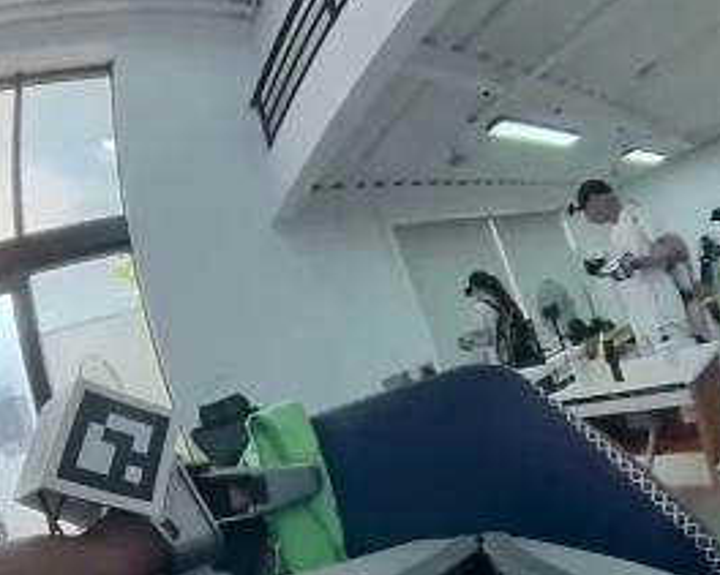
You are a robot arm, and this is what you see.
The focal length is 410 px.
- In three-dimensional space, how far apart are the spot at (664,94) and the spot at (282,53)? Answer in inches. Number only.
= 151.4
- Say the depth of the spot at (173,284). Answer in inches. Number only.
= 138.6
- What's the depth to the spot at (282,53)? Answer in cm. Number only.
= 356.8
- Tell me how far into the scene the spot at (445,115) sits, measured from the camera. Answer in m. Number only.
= 3.422
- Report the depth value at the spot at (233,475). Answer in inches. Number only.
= 10.4
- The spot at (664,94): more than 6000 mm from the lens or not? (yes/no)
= No
